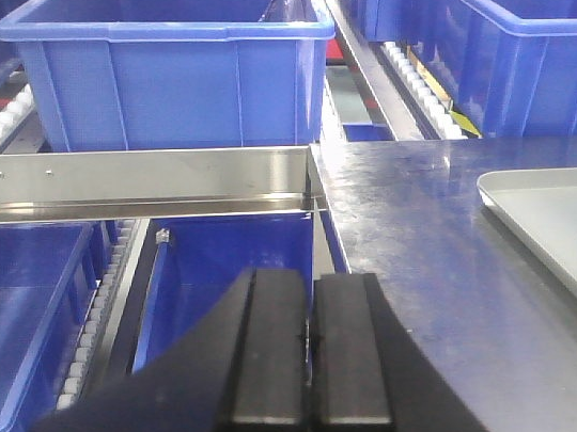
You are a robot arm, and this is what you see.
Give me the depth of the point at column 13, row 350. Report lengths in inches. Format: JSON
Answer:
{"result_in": 41.3}
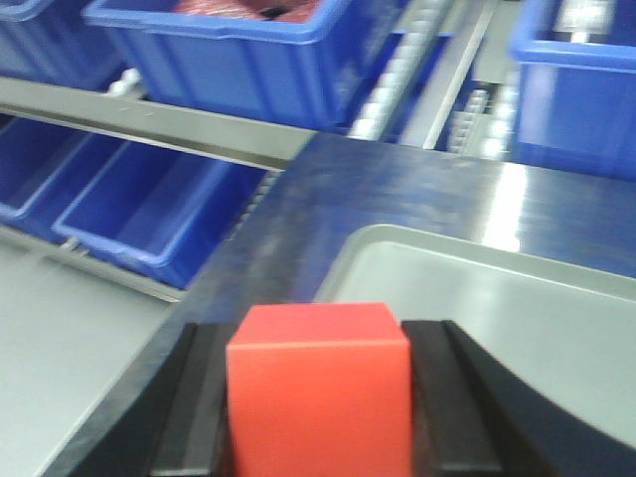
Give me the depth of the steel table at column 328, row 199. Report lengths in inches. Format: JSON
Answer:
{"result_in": 19.4}
